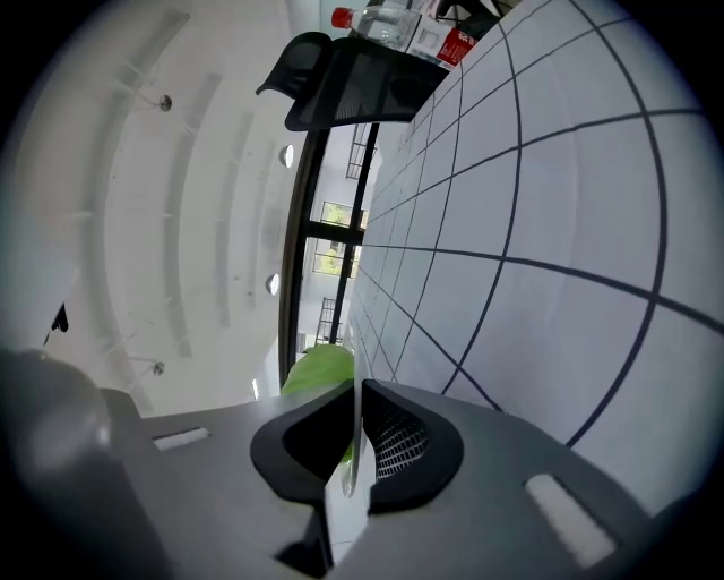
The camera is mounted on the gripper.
What distance is there between the spot at pixel x=378, y=325 and the spot at pixel x=371, y=324?
(A) 0.03 metres
(B) 0.02 metres
Answer: A
farther from camera: the spot at pixel x=360, y=190 or the spot at pixel x=458, y=185?
(A) the spot at pixel x=458, y=185
(B) the spot at pixel x=360, y=190
Answer: B
I wonder if the spot at pixel x=440, y=263 is further away from the camera than the spot at pixel x=378, y=325.
(A) Yes
(B) No
Answer: B
how far away is the spot at pixel x=371, y=324 from the camera in this shot
(A) 0.29 metres
(B) 0.40 metres
Answer: A
